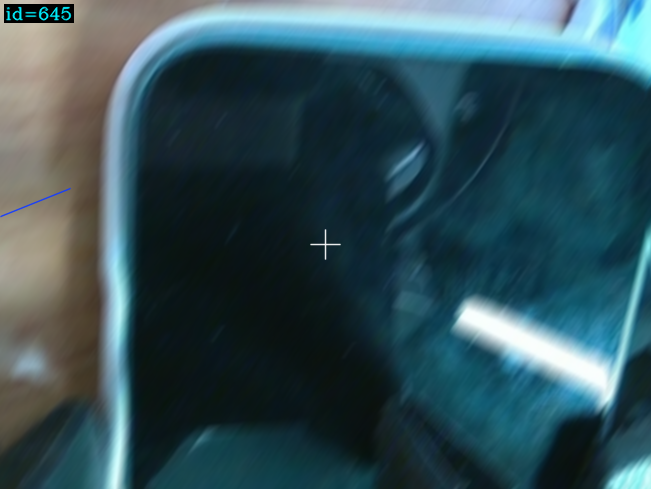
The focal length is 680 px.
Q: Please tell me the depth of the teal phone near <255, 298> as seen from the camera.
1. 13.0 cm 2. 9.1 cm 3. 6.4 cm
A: 2.
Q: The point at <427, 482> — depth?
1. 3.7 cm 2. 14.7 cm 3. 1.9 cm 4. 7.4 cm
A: 4.
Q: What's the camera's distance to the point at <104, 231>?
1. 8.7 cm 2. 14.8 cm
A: 1.
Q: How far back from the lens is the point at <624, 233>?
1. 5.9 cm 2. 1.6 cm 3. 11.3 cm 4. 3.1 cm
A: 3.
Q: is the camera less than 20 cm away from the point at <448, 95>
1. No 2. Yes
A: 2.
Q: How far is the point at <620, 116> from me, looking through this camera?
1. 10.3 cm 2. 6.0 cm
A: 1.
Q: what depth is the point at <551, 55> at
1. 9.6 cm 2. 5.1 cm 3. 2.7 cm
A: 1.
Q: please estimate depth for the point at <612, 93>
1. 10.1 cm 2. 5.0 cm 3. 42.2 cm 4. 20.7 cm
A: 1.
